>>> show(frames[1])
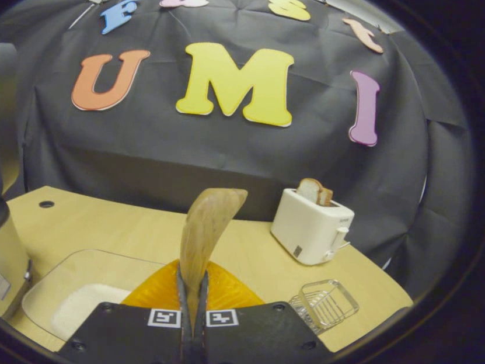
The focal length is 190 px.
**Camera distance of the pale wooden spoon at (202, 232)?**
about 0.103 meters

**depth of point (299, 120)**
about 0.561 meters

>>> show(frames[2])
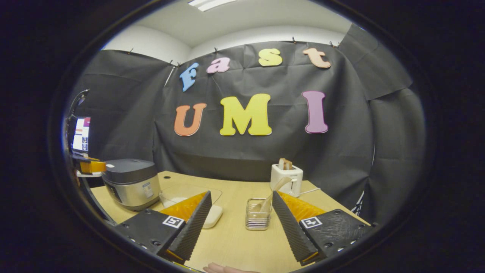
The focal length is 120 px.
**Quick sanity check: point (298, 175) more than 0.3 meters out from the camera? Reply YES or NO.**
YES

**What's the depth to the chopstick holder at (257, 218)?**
about 0.297 meters

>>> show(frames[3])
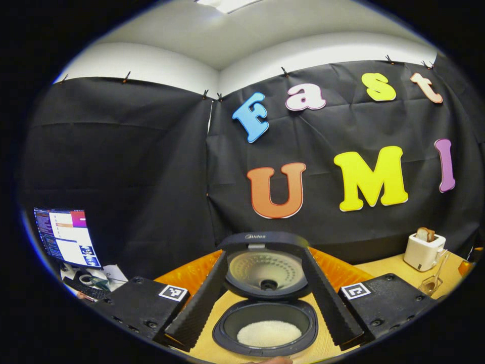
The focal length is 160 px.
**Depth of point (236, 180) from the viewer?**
about 0.902 meters

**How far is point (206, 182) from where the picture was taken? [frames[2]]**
about 0.768 meters

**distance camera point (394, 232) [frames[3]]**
about 0.437 meters

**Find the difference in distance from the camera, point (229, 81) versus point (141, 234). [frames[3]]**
about 0.706 meters

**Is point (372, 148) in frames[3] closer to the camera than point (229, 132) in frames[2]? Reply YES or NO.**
YES

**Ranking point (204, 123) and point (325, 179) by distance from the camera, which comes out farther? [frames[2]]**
point (204, 123)

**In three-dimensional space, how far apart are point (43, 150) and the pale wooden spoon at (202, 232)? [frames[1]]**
about 0.925 meters

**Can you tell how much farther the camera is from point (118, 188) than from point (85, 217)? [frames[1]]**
about 0.187 meters

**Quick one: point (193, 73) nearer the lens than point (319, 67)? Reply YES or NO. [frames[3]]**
NO

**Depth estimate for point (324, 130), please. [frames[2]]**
about 0.623 meters

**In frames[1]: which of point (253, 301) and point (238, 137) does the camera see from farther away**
point (238, 137)

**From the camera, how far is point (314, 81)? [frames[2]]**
about 0.628 meters

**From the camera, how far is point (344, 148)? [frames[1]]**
about 0.582 meters

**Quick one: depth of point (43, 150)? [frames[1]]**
about 0.479 meters

